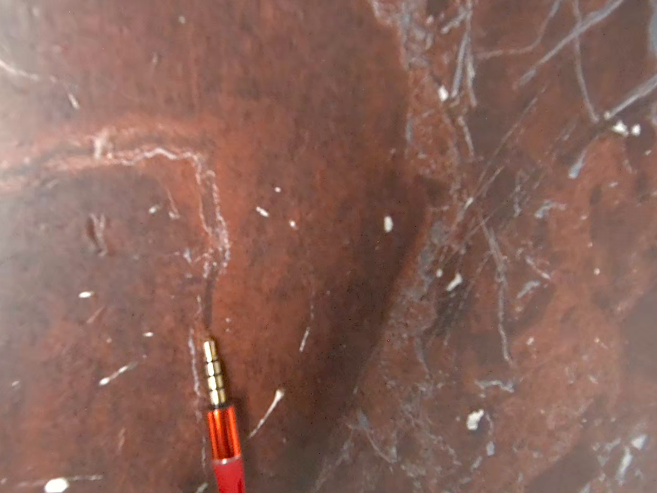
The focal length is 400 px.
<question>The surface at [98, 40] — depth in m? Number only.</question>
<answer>0.075</answer>
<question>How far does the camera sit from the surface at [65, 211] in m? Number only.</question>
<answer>0.076</answer>
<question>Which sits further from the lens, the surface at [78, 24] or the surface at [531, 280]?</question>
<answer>surface at [531, 280]</answer>
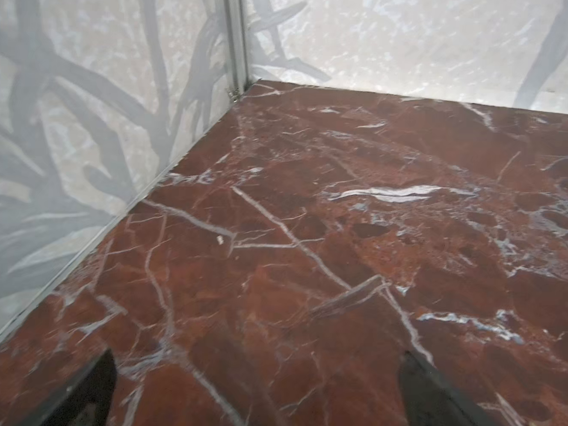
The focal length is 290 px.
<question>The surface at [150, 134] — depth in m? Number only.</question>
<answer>0.343</answer>
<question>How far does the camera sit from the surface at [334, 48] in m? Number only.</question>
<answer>0.425</answer>
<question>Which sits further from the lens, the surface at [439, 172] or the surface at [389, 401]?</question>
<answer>surface at [439, 172]</answer>
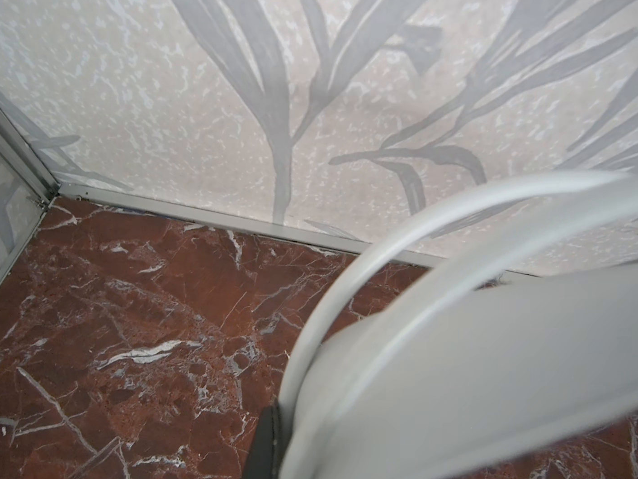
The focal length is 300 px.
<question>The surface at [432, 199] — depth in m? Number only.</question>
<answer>0.437</answer>
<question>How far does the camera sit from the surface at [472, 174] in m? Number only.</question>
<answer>0.397</answer>
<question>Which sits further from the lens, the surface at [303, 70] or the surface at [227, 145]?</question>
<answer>surface at [227, 145]</answer>
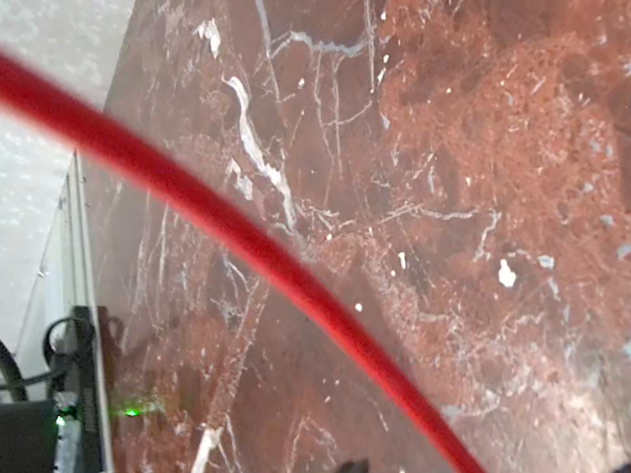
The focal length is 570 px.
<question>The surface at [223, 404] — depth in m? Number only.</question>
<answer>0.273</answer>
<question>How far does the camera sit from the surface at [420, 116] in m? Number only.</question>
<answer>0.169</answer>
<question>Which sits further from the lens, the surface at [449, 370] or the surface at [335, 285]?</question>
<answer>surface at [335, 285]</answer>
